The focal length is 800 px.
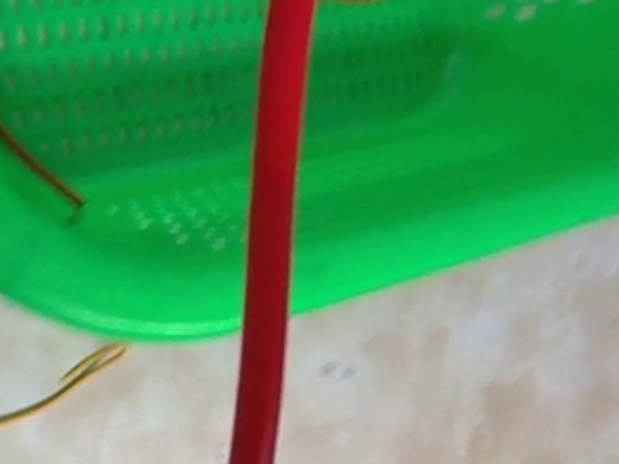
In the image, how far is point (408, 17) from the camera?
1.039 feet

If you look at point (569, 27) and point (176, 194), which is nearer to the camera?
point (176, 194)

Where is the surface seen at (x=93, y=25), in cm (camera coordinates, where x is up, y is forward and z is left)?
(6.7, 25.0, 7.0)

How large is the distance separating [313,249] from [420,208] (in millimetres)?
35

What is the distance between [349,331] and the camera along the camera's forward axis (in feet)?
1.00

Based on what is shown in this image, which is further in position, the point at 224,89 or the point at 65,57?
the point at 224,89

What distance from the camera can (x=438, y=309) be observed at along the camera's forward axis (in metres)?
0.33

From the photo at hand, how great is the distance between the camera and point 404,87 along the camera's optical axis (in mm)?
316

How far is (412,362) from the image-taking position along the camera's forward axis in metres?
0.32

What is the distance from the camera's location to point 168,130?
0.26m

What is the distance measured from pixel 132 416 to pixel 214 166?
0.09 meters

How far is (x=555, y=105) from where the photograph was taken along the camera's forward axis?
28.8 centimetres

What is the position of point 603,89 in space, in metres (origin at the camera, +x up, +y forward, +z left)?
(0.047, 0.280, -0.097)

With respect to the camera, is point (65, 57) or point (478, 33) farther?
point (478, 33)

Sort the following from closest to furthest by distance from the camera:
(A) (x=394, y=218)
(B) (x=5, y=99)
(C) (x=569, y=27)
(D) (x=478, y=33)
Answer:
(A) (x=394, y=218)
(B) (x=5, y=99)
(C) (x=569, y=27)
(D) (x=478, y=33)

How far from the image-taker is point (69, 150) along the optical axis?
9.66 inches

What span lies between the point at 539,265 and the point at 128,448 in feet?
0.65

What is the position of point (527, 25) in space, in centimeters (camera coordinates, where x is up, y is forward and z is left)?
(7.7, 31.1, -8.0)

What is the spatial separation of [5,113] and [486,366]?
0.715 ft

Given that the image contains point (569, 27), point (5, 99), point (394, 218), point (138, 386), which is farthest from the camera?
point (569, 27)

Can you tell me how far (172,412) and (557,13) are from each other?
0.20 metres

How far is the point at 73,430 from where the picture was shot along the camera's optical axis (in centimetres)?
24.7

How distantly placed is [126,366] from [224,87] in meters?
0.10
